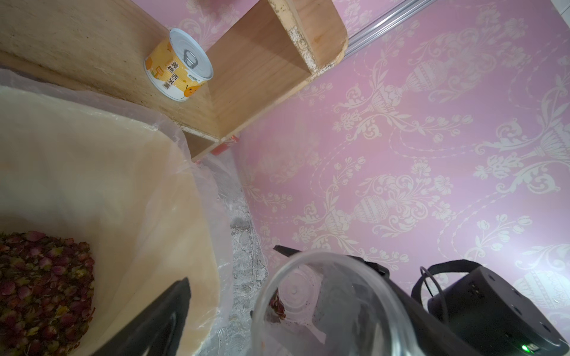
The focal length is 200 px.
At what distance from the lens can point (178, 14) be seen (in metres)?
0.40

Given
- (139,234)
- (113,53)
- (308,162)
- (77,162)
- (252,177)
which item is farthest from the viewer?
(252,177)

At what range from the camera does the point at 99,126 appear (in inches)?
6.93

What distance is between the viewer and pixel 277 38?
34.7cm

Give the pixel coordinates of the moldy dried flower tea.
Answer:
[39,292]

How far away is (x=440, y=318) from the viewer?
0.18 m

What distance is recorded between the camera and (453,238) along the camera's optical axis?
1.765 ft

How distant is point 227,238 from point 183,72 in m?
0.23

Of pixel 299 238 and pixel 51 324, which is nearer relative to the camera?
pixel 51 324

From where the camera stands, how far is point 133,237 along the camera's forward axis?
245mm

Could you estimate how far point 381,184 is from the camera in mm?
617

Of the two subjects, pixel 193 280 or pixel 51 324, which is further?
pixel 51 324

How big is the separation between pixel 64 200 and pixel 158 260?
0.13 metres

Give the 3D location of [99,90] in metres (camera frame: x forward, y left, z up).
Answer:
(0.226, 0.208, 0.090)

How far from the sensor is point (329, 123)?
2.263 ft

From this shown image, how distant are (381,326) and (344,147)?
636mm

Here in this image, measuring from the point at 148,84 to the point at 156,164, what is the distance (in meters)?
0.14

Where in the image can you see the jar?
(327, 308)

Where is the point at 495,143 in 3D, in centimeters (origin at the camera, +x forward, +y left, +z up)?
(50.6, -53.9, 7.5)
